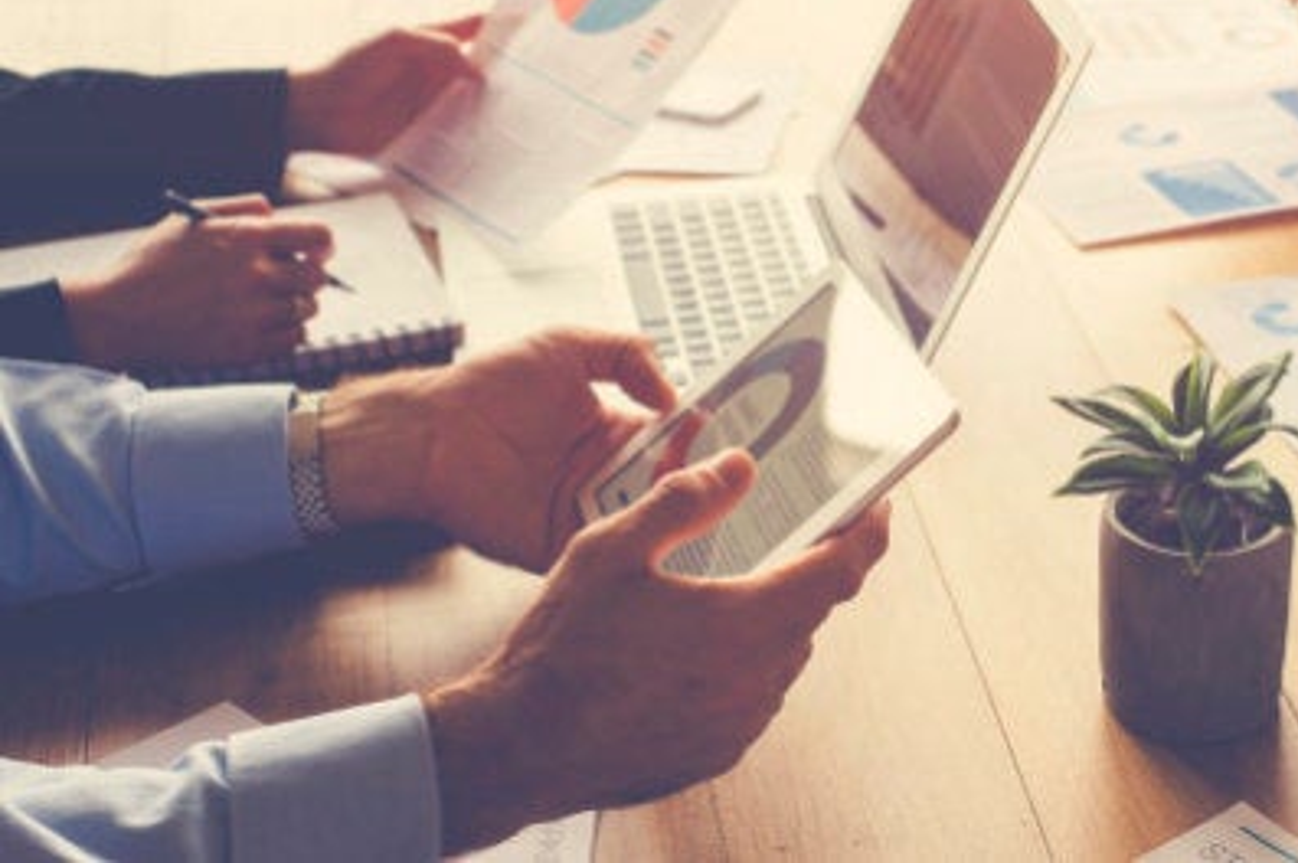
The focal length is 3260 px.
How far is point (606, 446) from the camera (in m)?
1.57
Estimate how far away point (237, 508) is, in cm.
151.9
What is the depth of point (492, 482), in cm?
152.7
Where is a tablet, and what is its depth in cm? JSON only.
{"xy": [796, 429], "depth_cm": 144.8}
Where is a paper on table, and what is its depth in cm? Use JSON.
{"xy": [1181, 165], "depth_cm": 191.0}
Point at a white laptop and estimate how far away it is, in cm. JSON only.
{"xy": [851, 204], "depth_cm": 176.7}
